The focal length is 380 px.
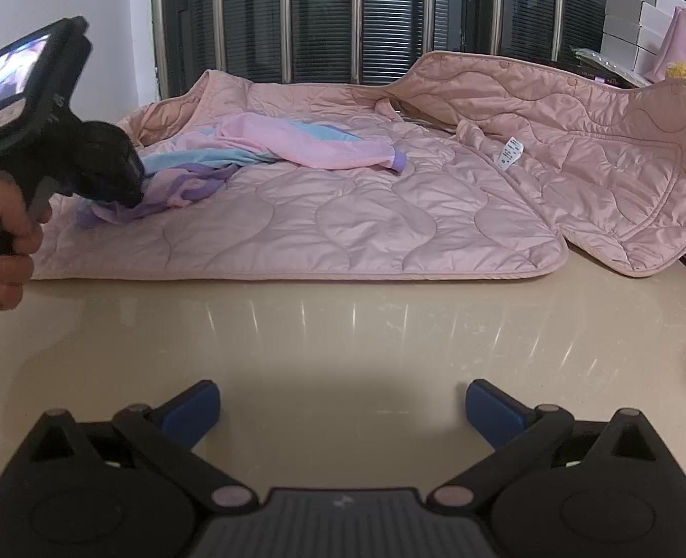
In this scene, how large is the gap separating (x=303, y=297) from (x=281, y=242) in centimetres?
5.1

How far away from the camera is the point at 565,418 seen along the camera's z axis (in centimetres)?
7.8

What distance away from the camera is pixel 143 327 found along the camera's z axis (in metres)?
0.19

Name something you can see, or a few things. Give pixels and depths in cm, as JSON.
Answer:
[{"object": "bare beige table", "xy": [345, 335], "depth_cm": 19.0}, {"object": "spread-out pink quilted jacket", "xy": [345, 213], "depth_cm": 28.1}]

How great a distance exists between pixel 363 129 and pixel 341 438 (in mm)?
458

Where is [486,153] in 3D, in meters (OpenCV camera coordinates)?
(0.167, -0.148, 0.405)

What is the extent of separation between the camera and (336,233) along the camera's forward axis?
0.26m

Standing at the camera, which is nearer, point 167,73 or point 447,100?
point 447,100

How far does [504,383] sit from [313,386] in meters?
0.09

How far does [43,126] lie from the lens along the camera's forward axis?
0.15 metres

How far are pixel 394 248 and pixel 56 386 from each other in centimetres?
21.9

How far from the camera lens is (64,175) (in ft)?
0.60

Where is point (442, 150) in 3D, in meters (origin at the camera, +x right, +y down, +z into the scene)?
(0.121, -0.157, 0.433)

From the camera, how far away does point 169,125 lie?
0.56 m

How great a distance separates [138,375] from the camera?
0.540 feet

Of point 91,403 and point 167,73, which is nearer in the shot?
point 91,403

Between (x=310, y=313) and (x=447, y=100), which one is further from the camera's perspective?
(x=447, y=100)

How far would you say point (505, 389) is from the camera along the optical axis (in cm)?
16.1
